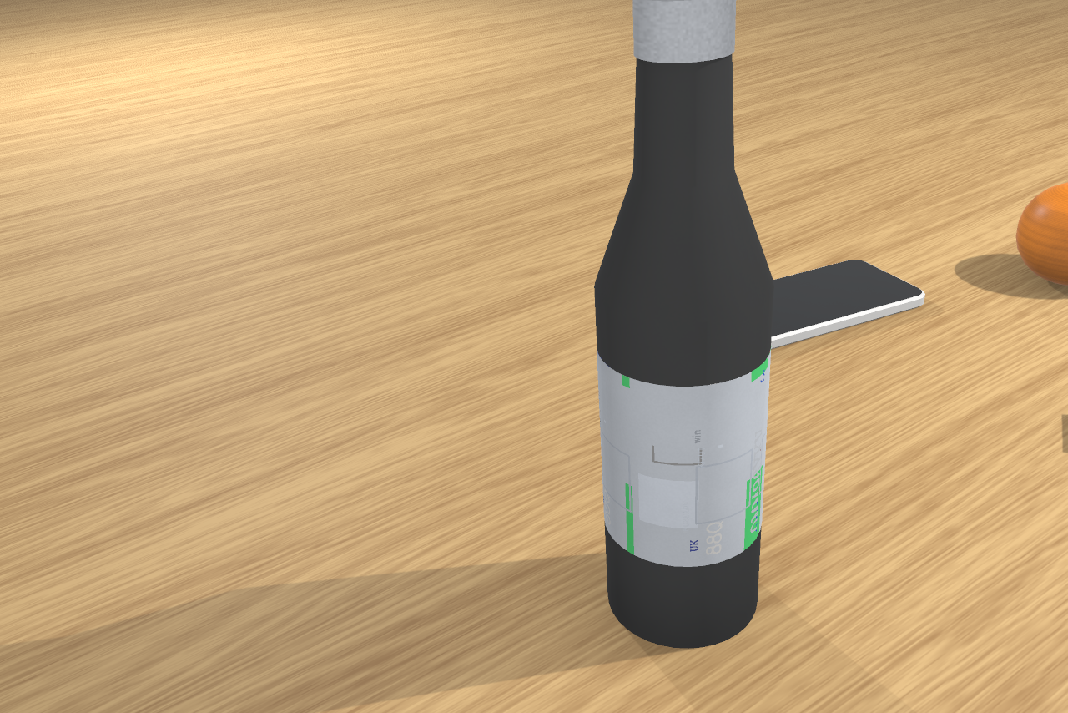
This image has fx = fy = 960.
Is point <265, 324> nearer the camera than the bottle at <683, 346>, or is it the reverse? the bottle at <683, 346>
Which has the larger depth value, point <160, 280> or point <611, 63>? point <611, 63>
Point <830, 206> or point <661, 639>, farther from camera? point <830, 206>
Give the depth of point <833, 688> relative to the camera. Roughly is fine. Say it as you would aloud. thirty-four centimetres
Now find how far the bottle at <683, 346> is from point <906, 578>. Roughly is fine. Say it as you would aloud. sixteen centimetres
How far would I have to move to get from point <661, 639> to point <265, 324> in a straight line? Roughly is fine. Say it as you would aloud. thirty-eight centimetres
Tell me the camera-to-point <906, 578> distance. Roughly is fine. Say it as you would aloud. thirty-nine centimetres
